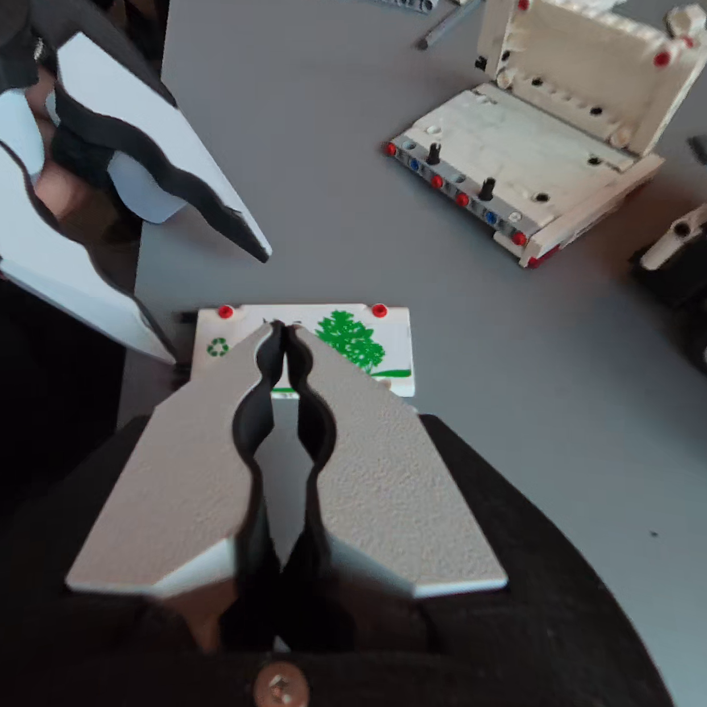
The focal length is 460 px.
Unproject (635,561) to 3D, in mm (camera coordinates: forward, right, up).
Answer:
(167, 93, -71)

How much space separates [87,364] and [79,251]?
6.5cm

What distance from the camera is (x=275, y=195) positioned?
0.229m

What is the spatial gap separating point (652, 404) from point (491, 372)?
5.9 centimetres

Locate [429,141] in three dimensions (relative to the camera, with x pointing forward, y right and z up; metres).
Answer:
(0.234, 0.034, 0.101)

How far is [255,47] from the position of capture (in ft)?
0.903

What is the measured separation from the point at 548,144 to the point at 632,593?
18.7cm

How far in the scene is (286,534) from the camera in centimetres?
16.1

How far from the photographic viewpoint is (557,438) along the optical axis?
18.4cm

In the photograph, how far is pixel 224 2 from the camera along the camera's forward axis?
0.961 feet

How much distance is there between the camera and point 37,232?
0.456ft

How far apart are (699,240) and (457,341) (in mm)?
84

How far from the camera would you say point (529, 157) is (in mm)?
226

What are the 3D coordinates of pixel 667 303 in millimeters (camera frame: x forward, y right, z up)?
(198, 119, 18)

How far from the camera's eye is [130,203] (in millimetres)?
206

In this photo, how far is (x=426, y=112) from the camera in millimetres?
255

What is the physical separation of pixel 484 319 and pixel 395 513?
144mm
